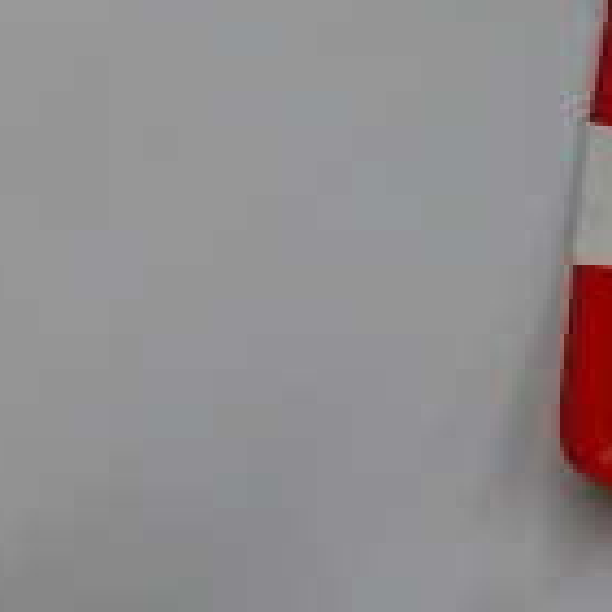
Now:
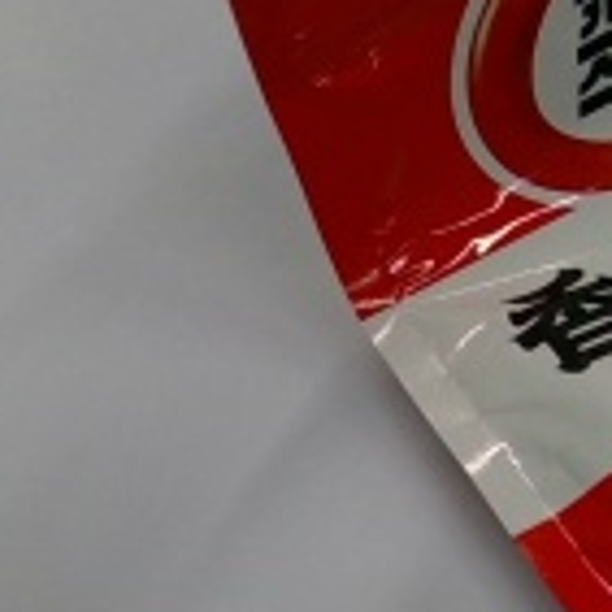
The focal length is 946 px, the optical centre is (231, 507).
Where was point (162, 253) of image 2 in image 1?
[201, 179]
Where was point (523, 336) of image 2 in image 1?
moved
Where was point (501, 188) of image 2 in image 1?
moved
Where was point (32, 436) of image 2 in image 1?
[53, 330]
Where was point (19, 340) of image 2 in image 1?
[52, 248]
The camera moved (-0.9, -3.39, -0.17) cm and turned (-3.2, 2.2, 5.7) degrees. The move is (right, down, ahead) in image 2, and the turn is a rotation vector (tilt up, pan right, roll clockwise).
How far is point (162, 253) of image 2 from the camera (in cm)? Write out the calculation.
Match in image 1: (201, 179)
Lens distortion: small
Corrected for the turn = (201, 179) rotated by (3.2, -2.2, -5.7) degrees = (128, 124)
Disparity in y = 124 - 253 = -129 px
Pixels from centre = 124 - 507 = -383 px
Depth = (focal length * move down - pixels from centre * move ahead) / disparity = (946 * (-3.39) - (-383) * (-0.17)) / (-129) = (-3206.94 - 65.11) / (-129) = -3272.05 / (-129) = 25.4 cm
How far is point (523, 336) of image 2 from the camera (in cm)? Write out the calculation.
Match in image 1: it moved, so can't triangulate
Depth by eye ~ 19.2 cm
